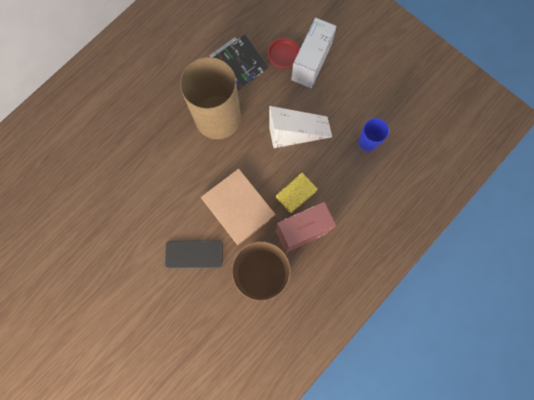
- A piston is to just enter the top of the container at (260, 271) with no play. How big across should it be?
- 4.6 in.
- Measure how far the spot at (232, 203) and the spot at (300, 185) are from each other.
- 6.9 in.
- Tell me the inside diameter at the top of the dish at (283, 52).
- 3.1 in.
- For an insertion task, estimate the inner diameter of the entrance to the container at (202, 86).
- 4.7 in.
